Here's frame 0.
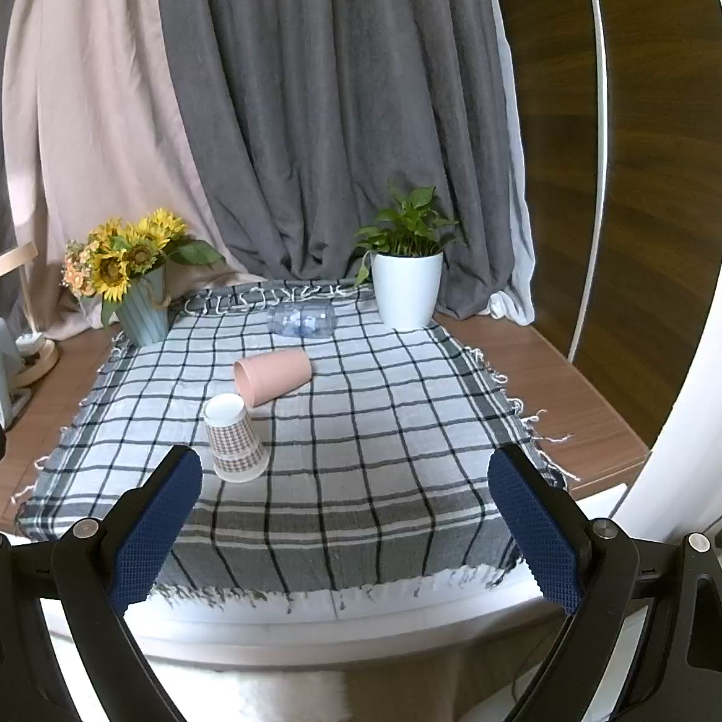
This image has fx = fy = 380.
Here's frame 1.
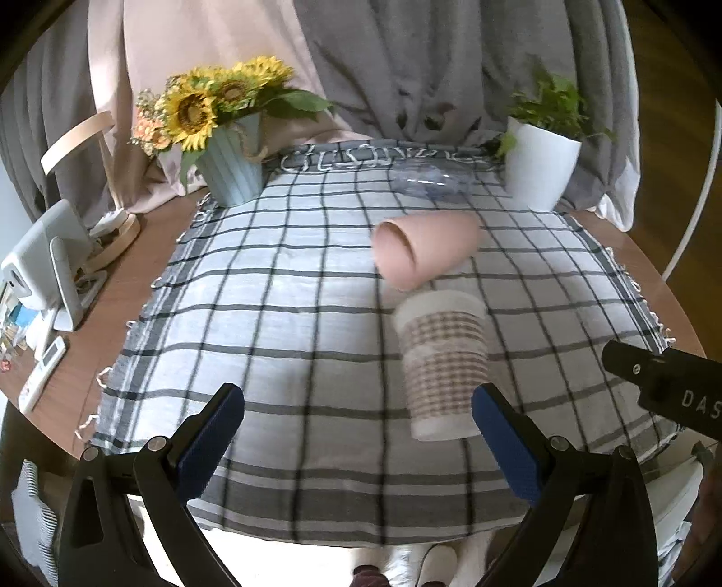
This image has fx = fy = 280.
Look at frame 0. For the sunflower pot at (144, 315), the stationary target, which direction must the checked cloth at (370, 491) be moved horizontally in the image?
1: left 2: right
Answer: 1: left
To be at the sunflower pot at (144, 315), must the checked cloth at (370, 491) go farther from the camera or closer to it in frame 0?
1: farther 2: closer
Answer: 1: farther
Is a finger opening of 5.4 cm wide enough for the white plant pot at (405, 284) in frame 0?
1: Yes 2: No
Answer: 2: No
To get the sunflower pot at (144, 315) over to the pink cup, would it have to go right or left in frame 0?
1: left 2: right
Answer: 2: right
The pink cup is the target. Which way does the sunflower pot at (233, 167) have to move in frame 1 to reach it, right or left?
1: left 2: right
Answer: 2: right
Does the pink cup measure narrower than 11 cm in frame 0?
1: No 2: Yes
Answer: 2: Yes
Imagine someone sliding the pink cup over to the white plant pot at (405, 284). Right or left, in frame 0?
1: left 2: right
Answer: 2: right
